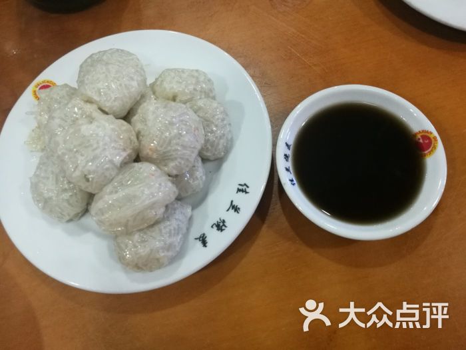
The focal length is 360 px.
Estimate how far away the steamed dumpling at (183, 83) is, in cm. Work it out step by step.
Opposite edges: (150, 85), (214, 85)
Actual size ≈ 4.9 cm
Apparent size = 214 − 150 = 64 px
Distance from the camera = focal length × actual size / apparent size = 360 × 4.9 / 64 = 27.6 cm
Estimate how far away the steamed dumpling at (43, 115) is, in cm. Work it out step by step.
Opposite edges: (68, 84), (29, 147)
Actual size ≈ 5.7 cm
Apparent size = √((68 − 29)² + (147 − 84)²) = 74 px
Distance from the camera = focal length × actual size / apparent size = 360 × 5.7 / 74 = 27.7 cm
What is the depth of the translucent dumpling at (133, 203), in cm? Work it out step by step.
Opposite edges: (102, 230), (162, 170)
Actual size ≈ 5.4 cm
Apparent size = √((162 − 102)² + (230 − 170)²) = 85 px
Distance from the camera = focal length × actual size / apparent size = 360 × 5.4 / 85 = 22.9 cm
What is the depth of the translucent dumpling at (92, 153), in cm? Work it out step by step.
Opposite edges: (66, 177), (126, 122)
Actual size ≈ 5.5 cm
Apparent size = √((126 − 66)² + (177 − 122)²) = 81 px
Distance from the camera = focal length × actual size / apparent size = 360 × 5.5 / 81 = 24.4 cm
